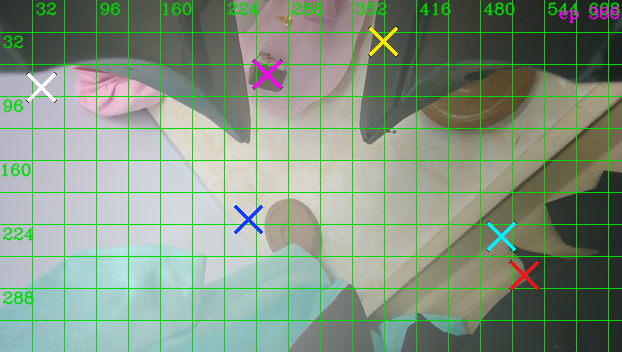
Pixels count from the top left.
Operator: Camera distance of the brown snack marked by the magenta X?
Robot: 43cm
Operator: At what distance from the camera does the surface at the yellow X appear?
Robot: 11cm
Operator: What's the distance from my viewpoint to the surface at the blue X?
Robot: 57cm
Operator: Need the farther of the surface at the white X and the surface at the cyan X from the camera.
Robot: the surface at the white X
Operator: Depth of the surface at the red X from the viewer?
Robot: 31cm
